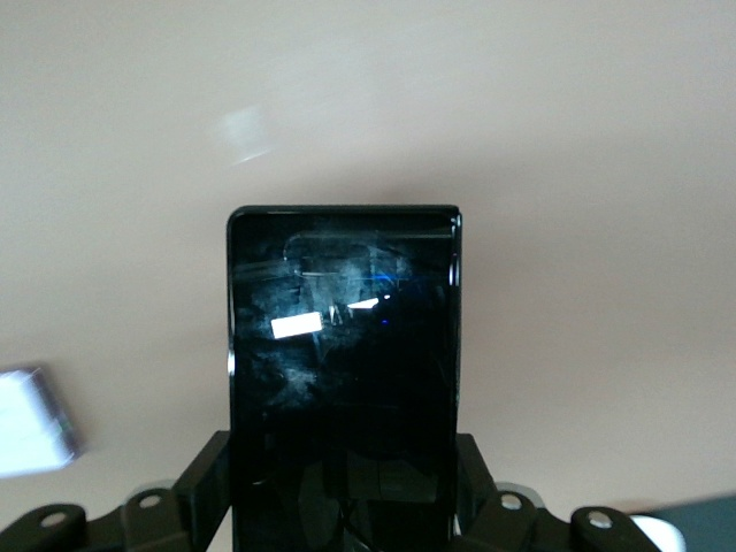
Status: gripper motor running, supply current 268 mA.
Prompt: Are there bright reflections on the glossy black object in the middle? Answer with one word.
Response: Yes

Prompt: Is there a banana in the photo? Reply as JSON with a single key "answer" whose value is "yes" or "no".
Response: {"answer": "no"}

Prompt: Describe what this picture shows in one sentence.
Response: A glossy black, phone-like object with smudges and reflections sits between two black gripper fingers over a pale beige surface, with a blurry, bright object at the left edge.

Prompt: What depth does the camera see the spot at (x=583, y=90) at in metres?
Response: 0.277 metres

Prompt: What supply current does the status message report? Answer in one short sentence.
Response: The supply current is 268 mA.

